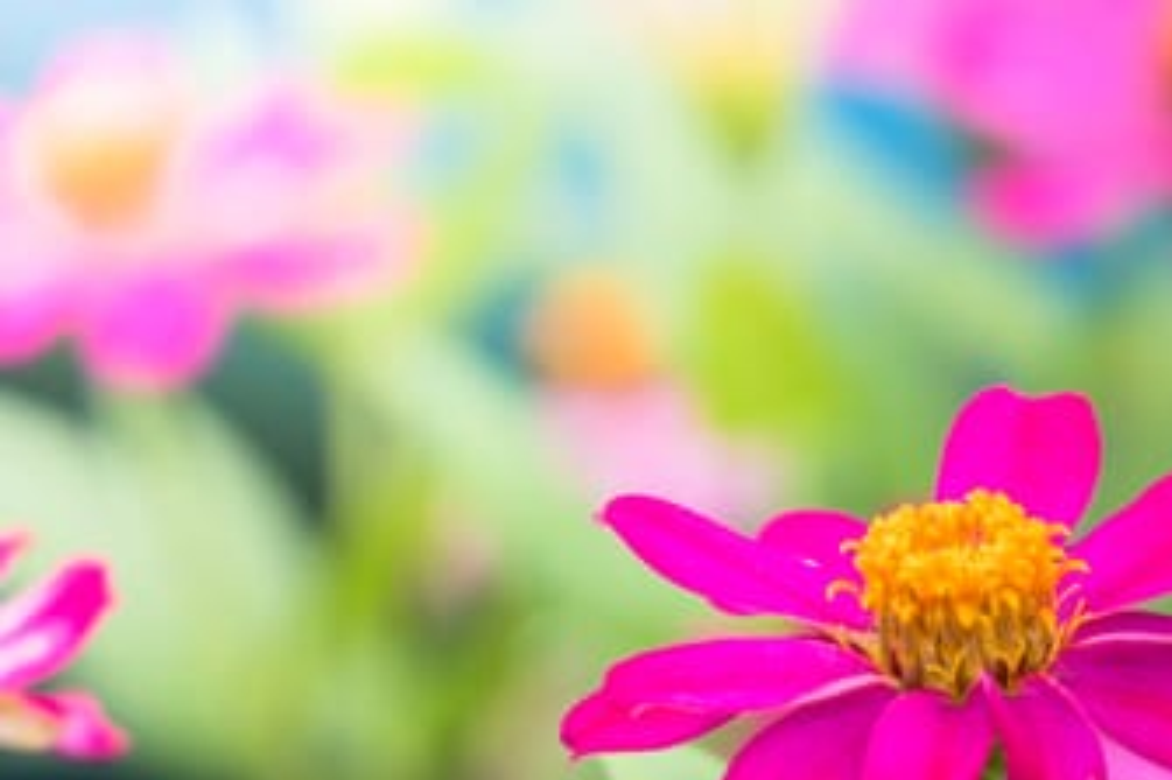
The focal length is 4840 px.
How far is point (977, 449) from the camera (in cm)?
36.6
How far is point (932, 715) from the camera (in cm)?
33.5
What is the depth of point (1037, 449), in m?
0.364
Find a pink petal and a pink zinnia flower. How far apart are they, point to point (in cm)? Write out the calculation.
Pink petal: pixel (704, 690), depth ≈ 33.6 cm
Pink zinnia flower: pixel (960, 641), depth ≈ 34.7 cm
Difference across the image ≈ 1.8 cm
Depth difference = 34.7 - 33.6 = 1.1 cm
Straight-line distance = √(difference across the image² + depth difference²) = √(1.8² + 1.1²) = 2.1 cm
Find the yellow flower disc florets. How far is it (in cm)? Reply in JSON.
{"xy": [963, 592], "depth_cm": 34.5}
